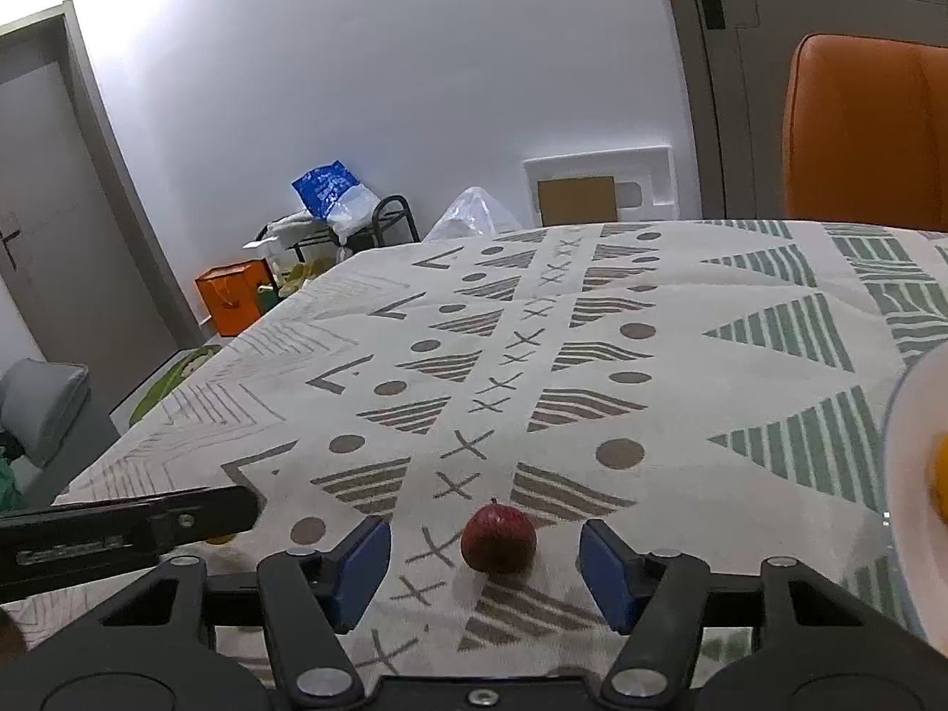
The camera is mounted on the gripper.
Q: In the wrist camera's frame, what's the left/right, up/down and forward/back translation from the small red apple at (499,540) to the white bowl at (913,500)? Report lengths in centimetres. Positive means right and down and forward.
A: (+12.0, -1.7, -5.3)
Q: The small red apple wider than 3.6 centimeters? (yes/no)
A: No.
